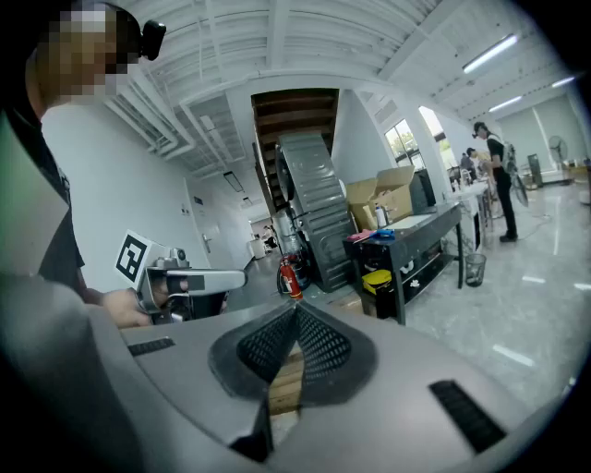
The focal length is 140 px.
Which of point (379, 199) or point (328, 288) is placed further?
point (328, 288)

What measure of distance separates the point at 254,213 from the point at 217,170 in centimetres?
245.7

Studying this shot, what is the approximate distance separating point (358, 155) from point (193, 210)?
2709mm

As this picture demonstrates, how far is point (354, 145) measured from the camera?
1.85 metres

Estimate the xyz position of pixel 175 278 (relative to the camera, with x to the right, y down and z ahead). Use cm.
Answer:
(-16.6, 6.2, 15.0)

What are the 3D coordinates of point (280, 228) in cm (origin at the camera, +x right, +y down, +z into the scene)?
(-25.9, -7.4, 214.5)

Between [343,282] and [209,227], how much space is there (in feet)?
7.87

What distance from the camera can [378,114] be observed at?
3207 millimetres

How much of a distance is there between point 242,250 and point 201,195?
214.9 cm

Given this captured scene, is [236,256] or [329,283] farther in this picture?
[236,256]

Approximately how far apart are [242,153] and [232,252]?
2.21 m

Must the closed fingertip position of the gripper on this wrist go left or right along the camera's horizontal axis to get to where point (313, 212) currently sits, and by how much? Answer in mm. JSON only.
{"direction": "right", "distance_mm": 162}

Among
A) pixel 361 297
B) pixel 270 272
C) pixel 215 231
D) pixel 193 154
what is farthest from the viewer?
pixel 270 272

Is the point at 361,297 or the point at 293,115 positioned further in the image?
the point at 293,115

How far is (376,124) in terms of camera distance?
1.37 m

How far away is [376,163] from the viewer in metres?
1.62

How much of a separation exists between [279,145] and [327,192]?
668 mm

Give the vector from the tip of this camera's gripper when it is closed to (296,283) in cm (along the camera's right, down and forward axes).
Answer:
(0.7, 48.4, 134.5)

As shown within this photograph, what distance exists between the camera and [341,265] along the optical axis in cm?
134.8

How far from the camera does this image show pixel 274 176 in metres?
2.50

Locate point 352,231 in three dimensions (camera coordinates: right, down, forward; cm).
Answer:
(56.6, -2.0, 136.6)

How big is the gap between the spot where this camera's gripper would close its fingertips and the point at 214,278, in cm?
11.1

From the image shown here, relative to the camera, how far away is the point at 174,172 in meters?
1.54

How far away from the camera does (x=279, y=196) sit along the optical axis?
113.66 inches

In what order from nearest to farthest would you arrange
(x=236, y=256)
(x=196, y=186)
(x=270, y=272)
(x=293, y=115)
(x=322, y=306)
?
(x=322, y=306)
(x=293, y=115)
(x=196, y=186)
(x=270, y=272)
(x=236, y=256)

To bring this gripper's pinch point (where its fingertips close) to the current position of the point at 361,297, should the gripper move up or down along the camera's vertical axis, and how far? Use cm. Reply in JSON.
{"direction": "down", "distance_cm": 49.5}

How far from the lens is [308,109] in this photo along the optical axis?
5.457 feet
